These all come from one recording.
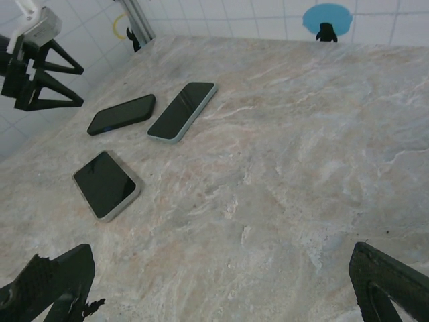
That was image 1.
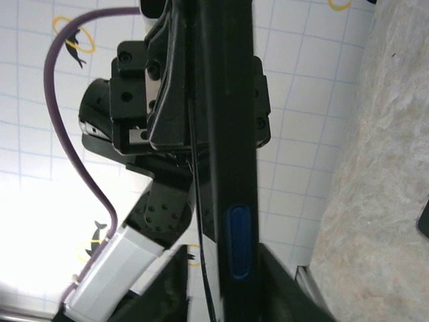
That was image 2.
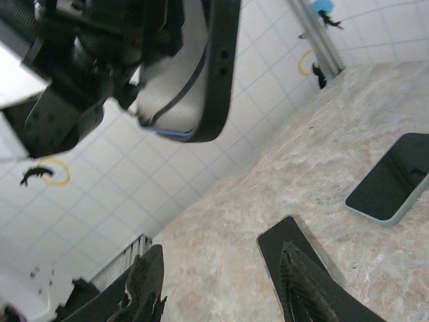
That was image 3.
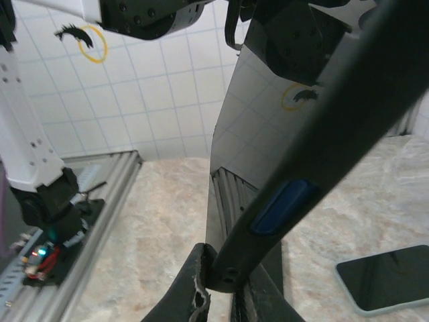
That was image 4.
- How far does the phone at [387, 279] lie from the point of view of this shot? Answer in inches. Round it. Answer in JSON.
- {"result_in": 13}
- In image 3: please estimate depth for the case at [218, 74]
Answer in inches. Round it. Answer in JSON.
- {"result_in": 3}
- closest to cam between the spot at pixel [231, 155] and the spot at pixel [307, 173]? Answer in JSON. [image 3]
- {"result": "spot at pixel [307, 173]"}
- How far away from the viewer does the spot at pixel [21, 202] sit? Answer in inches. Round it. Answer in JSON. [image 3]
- {"result_in": 26}
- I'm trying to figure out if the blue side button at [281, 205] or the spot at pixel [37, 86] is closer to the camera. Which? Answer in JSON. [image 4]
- {"result": "blue side button at [281, 205]"}
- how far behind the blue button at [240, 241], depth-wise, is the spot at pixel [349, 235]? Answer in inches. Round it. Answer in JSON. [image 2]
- {"result_in": 17}
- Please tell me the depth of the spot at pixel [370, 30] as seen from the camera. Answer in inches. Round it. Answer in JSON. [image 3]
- {"result_in": 22}
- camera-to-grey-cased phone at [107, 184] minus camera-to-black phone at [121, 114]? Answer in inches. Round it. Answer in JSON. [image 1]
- {"result_in": -5}
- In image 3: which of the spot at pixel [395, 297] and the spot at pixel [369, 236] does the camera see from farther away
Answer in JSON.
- {"result": "spot at pixel [369, 236]"}
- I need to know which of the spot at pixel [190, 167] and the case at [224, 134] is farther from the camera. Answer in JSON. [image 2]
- {"result": "spot at pixel [190, 167]"}
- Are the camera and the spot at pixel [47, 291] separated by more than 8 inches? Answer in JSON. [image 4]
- {"result": true}
